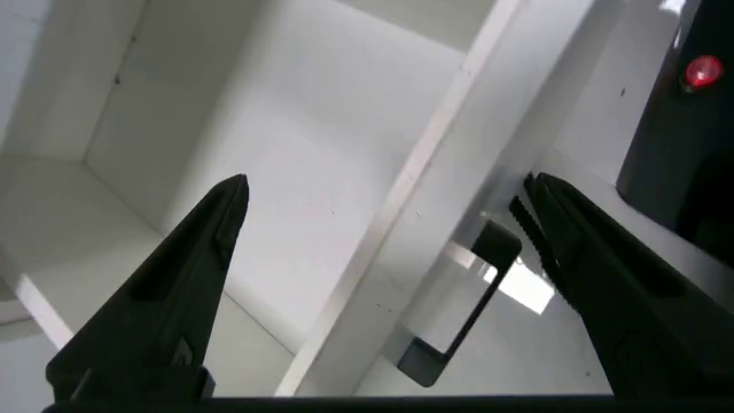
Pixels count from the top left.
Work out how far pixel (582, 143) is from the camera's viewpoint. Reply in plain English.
Approximately 36.0 centimetres.
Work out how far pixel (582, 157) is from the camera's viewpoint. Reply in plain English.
About 35.8 centimetres from the camera.
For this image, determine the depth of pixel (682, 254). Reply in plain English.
34.1 centimetres, roughly.
